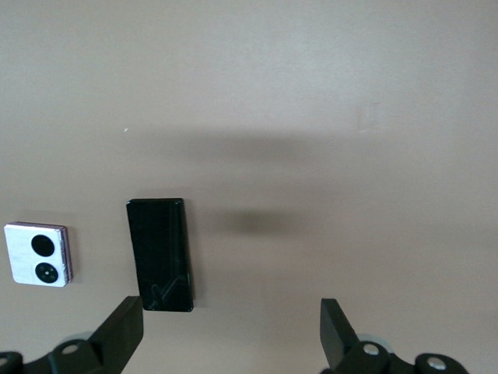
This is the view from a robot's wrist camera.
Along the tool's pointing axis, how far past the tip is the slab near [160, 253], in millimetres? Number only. 216
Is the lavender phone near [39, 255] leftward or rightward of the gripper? left
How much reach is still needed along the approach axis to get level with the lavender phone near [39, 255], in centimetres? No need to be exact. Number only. 23
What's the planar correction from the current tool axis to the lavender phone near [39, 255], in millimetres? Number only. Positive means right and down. -270, 43
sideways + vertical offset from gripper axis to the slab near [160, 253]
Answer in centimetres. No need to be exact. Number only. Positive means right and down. -11, 4
